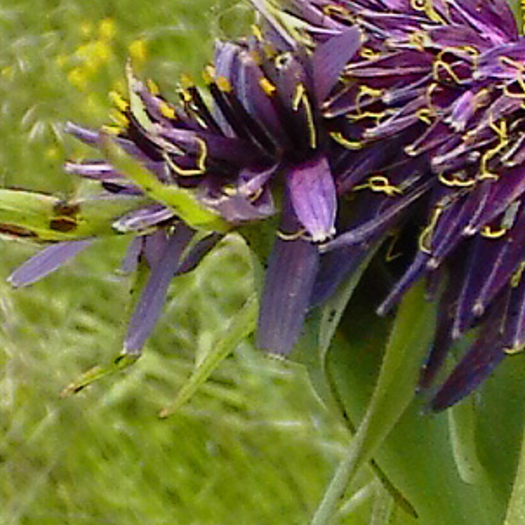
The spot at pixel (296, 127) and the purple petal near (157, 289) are 2.3 cm apart.
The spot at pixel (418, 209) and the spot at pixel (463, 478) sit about 2.8 cm from each other.
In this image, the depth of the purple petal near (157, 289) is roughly 20.5 cm.
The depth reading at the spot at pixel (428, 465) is 20.8 cm.
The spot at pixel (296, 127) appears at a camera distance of 20.0 cm.
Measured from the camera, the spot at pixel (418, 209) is 20.0 cm away.
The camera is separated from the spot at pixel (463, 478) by 20.1 cm.
